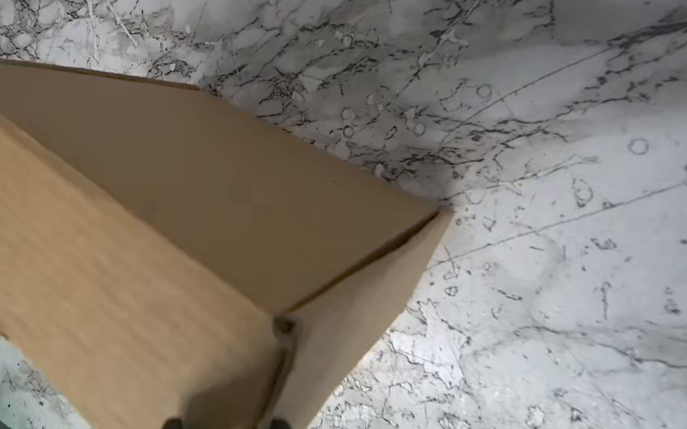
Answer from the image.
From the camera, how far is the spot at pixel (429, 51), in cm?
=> around 21.4 centimeters
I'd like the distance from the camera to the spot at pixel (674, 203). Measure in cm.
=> around 19.4 centimeters
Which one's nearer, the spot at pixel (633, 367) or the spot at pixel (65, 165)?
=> the spot at pixel (65, 165)
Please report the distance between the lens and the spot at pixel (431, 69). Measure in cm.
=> around 21.5 centimeters
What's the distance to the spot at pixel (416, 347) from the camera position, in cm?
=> around 23.6 centimeters
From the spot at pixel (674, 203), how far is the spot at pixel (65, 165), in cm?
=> around 20.0 centimeters
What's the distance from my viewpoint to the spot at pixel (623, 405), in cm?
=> around 20.9 centimeters
